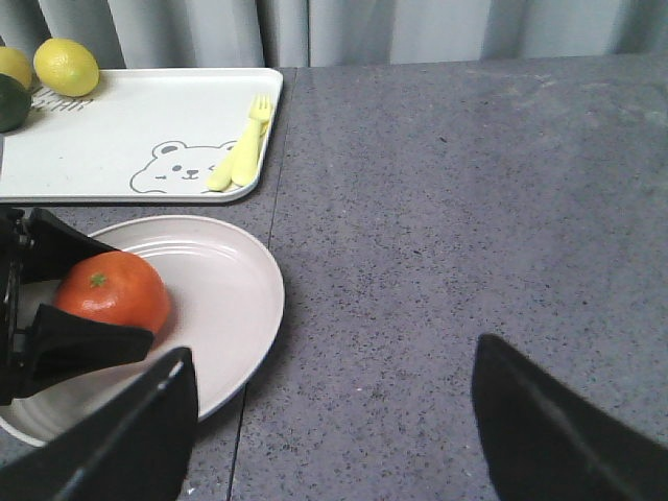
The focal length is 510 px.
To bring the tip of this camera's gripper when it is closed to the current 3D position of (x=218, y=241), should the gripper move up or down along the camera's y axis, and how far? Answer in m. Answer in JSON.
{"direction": "up", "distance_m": 0.029}

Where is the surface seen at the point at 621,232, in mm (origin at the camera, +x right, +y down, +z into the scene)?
(236, -5, 421)

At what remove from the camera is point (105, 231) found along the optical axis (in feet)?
1.352

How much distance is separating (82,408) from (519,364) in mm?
306

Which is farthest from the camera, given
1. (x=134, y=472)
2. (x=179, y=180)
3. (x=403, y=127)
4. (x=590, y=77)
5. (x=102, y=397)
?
(x=590, y=77)

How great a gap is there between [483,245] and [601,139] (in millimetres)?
213

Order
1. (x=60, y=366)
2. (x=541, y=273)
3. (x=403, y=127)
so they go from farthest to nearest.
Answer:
1. (x=403, y=127)
2. (x=541, y=273)
3. (x=60, y=366)

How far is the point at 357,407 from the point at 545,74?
0.507 metres

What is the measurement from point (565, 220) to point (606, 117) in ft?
0.634

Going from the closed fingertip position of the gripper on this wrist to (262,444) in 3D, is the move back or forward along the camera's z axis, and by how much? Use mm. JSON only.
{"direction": "forward", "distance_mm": 185}

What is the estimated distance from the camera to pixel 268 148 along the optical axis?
54.0 centimetres

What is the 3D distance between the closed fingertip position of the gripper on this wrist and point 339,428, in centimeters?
20.6

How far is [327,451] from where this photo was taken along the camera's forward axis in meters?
0.296

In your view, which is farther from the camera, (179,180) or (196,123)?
(196,123)

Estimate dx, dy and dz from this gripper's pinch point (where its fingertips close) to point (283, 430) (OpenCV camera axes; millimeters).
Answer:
(-31, 82, 190)

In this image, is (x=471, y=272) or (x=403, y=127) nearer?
(x=471, y=272)

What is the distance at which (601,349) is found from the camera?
1.113 ft

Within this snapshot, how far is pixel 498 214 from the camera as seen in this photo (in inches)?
17.52

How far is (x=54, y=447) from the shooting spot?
7.5cm

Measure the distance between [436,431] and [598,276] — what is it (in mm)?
182

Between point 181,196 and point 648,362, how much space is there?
384mm

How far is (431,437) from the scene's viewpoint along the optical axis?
299 mm

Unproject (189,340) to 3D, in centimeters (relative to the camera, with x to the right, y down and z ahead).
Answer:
(-9.8, 7.1, 35.6)

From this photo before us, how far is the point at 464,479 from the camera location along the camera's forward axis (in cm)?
28.1

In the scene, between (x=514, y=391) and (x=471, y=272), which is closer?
(x=514, y=391)

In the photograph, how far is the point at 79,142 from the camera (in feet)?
1.834

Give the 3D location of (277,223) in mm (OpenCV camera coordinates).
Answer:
(-47, -13, 450)
